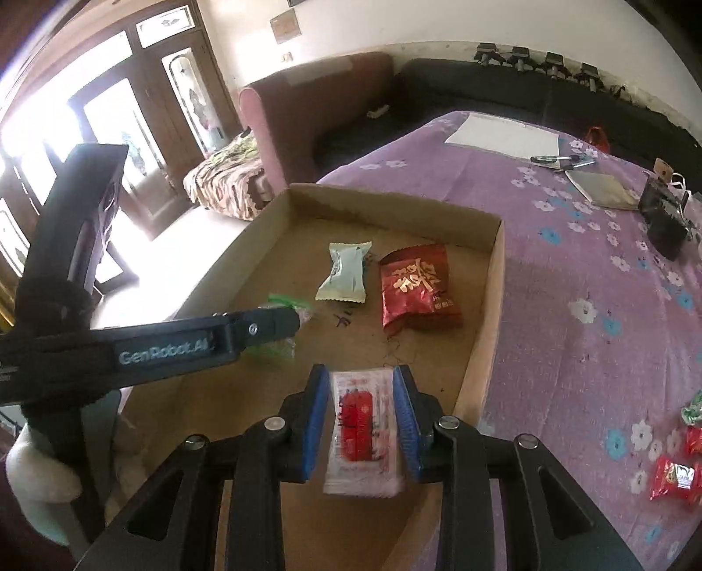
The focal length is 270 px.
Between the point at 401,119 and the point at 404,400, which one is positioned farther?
the point at 401,119

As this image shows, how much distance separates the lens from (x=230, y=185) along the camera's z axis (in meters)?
1.514

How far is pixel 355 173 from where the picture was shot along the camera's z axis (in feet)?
1.051

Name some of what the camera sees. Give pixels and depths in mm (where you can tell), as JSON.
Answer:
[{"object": "white-and-red packet", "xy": [362, 431]}, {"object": "dark red packet", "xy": [417, 286], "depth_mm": 175}, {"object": "shallow cardboard box", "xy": [492, 281]}, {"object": "armchair", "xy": [316, 101], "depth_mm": 1021}, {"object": "pale white packet", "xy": [347, 272], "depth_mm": 200}]

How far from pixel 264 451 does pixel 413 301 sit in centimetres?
13.0

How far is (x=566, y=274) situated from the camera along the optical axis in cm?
17.9

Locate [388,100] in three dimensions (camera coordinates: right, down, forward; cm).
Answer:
(18.3, -119.6, 126.9)

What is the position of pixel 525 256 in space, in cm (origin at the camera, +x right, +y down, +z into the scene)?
(14.6, -4.0, 20.0)

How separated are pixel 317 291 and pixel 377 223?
0.281 ft

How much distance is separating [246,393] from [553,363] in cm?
21.2

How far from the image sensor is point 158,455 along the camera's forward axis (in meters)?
0.145

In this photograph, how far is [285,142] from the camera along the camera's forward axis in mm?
1064

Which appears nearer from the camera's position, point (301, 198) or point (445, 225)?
point (445, 225)

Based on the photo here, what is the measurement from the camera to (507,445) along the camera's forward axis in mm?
67

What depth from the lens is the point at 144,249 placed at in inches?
83.48

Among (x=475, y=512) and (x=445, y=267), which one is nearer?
(x=475, y=512)

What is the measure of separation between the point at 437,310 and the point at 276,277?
0.141m

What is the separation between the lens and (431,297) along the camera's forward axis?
168 millimetres
